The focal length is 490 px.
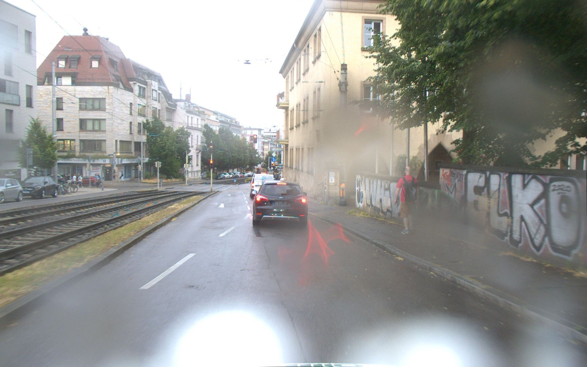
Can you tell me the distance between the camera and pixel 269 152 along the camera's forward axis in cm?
5923

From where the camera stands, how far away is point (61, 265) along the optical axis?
8.23m

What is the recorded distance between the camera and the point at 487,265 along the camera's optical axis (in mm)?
9130

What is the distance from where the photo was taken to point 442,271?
8635 mm

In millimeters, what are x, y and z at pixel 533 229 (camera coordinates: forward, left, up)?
(9143, -4355, -858)

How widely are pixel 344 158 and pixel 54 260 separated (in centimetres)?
2268

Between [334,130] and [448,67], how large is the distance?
2151cm

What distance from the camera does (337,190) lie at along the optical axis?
29.1 meters

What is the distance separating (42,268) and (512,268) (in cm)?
795

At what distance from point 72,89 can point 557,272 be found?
270 ft

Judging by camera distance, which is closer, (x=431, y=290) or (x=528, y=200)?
(x=431, y=290)

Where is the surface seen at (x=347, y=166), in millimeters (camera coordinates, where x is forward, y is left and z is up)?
(29818, -2978, 808)

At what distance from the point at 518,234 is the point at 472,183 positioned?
2145 millimetres

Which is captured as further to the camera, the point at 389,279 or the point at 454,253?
the point at 454,253

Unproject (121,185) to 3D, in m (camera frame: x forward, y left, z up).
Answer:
(78.66, 28.23, -0.77)

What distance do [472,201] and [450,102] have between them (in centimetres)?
497

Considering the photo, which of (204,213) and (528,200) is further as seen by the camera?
(204,213)

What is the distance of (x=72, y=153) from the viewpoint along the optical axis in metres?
78.9

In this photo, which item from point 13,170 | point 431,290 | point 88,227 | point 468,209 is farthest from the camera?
point 13,170

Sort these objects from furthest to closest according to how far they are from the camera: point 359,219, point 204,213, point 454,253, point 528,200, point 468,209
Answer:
1. point 204,213
2. point 359,219
3. point 468,209
4. point 454,253
5. point 528,200

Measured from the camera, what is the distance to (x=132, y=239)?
11.8 metres

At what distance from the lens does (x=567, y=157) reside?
376 inches

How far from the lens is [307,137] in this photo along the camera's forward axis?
128 ft
